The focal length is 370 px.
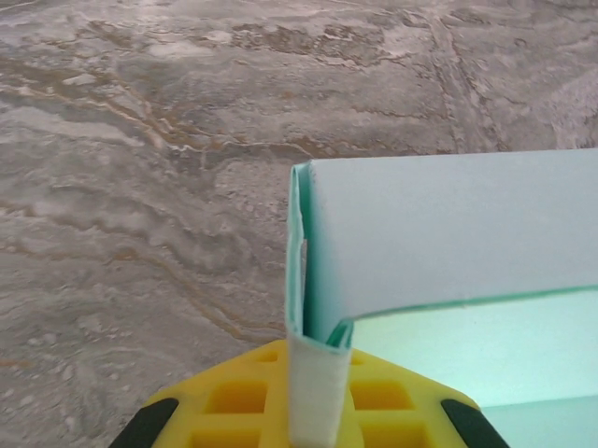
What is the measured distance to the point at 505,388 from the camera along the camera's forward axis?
127 mm

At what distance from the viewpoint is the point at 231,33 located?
0.26 meters

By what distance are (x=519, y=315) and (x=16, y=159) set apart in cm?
23.1

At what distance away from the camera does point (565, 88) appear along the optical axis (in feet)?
1.03

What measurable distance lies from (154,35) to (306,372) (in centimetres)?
25.9

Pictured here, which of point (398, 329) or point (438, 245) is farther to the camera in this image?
point (398, 329)

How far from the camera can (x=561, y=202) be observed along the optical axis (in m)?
0.07

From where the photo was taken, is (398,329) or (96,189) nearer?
(398,329)

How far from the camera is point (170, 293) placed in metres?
0.17

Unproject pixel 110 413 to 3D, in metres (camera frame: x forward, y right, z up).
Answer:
(0.149, -0.079, -0.078)

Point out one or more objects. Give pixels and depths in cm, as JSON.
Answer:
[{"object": "box", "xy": [448, 234], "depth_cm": 5.9}]

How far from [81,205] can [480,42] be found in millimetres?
332

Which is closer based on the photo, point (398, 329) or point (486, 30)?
point (398, 329)

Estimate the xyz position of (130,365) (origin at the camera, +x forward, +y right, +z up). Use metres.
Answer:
(0.157, -0.075, -0.061)

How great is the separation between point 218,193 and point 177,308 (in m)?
0.07

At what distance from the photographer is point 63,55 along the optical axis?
0.22 m

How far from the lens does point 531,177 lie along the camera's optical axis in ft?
0.23

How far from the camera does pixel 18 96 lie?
20.0 centimetres
